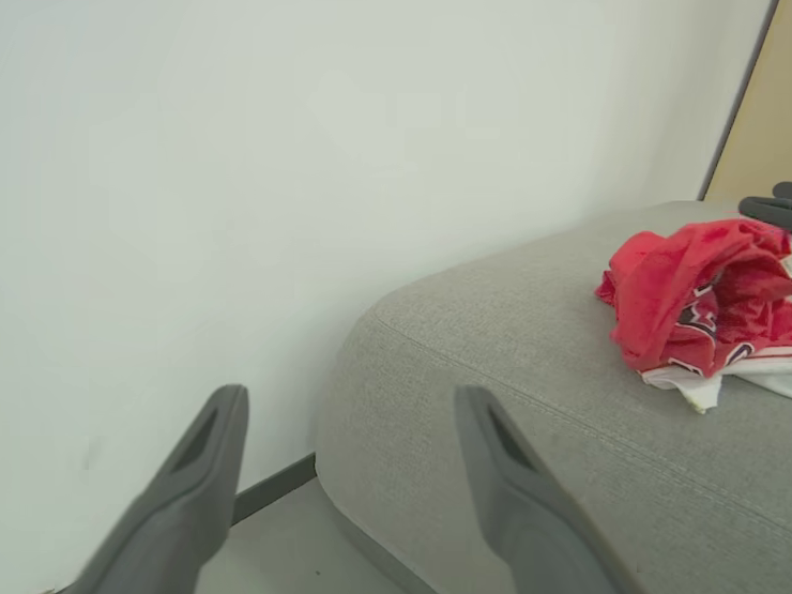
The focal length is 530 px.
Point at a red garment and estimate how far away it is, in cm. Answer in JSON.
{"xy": [698, 286], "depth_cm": 33.7}
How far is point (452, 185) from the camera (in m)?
0.689
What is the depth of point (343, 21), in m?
0.470
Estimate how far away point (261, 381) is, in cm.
59.0
